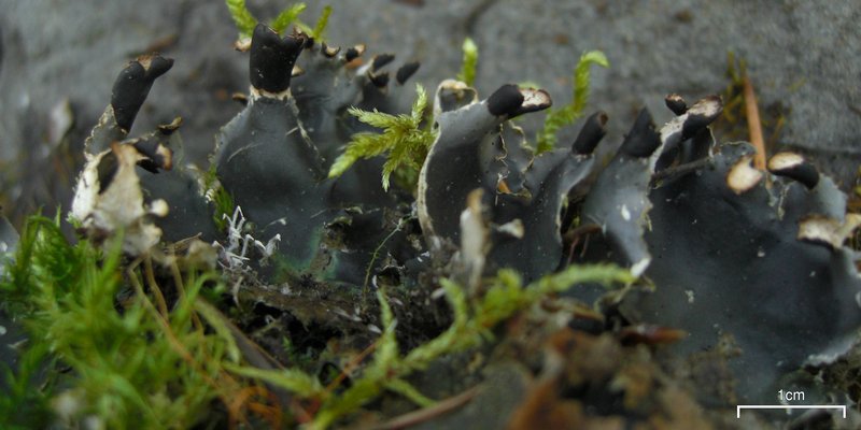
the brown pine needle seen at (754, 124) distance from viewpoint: 4.5 inches.
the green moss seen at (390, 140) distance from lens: 3.7 inches.
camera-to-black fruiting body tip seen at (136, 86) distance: 3.5 inches.
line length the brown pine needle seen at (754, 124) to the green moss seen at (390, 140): 1.7 inches.
